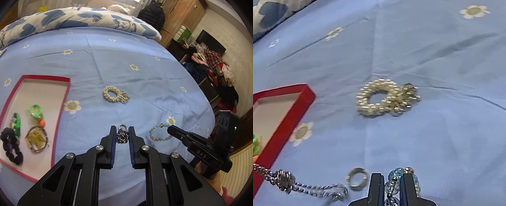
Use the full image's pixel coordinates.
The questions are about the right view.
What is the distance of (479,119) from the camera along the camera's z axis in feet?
0.725

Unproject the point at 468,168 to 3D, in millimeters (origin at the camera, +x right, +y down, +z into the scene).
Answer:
(76, 55, 189)

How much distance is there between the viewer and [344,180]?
0.245 metres

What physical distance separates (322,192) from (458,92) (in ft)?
0.619

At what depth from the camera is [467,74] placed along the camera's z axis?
27.3 cm

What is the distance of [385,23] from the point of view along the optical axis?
0.464 metres

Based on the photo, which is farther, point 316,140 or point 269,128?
point 269,128

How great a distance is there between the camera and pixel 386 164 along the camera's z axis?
0.236 m

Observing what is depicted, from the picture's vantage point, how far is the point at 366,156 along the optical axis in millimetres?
257

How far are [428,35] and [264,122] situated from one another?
345 millimetres

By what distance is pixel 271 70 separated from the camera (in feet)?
2.009

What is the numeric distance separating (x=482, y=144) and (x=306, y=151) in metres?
0.225

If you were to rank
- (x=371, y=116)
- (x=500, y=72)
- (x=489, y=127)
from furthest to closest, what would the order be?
(x=371, y=116) → (x=500, y=72) → (x=489, y=127)

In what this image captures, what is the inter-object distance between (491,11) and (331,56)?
12.40 inches

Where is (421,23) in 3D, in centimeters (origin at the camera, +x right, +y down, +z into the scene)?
(7.3, -14.1, 40.5)

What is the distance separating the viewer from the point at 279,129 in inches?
13.32
